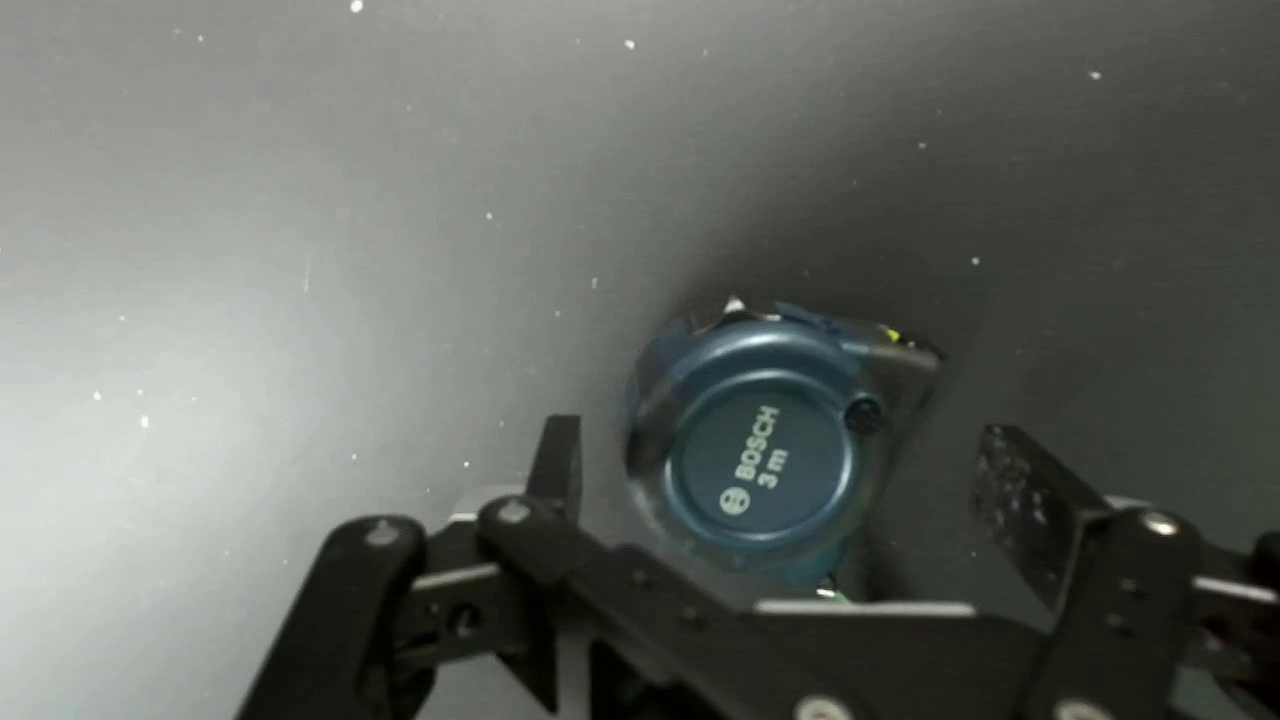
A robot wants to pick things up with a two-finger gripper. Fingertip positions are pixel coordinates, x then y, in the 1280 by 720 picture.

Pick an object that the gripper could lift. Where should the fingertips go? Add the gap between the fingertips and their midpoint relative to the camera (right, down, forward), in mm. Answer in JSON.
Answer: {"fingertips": [[601, 451], [961, 344]], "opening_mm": 90, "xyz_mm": [32, 9, 179]}

